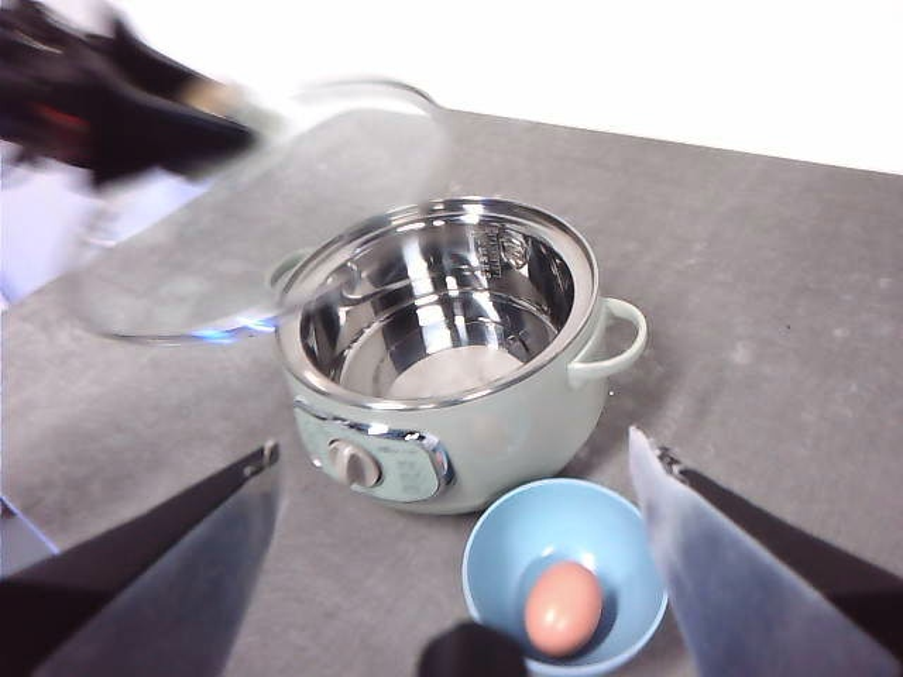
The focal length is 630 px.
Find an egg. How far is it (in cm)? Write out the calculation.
Location: (563, 608)
Endpoints: (525, 608), (601, 608)
Size in pixels = 601 - 525 = 76 px
Actual size ≈ 4.6 cm
Depth = focal length · actual size / size in pixels = 630 · 4.6 / 76 = 38.1 cm
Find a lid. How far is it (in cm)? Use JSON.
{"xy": [261, 212], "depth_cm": 84.6}
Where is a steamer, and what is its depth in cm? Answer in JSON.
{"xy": [452, 354], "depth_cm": 56.6}
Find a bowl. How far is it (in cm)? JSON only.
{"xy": [525, 529], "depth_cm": 42.0}
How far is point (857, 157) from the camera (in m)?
0.70
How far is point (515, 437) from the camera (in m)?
0.41
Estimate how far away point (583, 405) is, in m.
0.44
